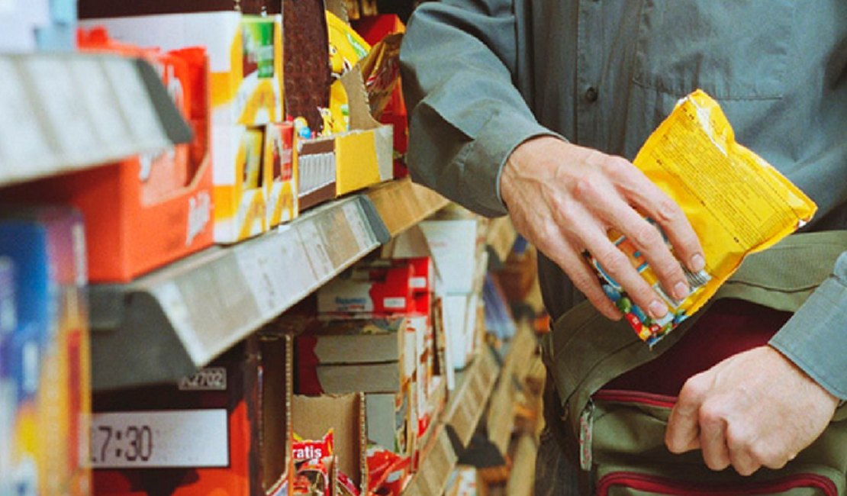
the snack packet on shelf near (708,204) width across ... 0.4 ft
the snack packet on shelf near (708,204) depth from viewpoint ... 4.0 ft
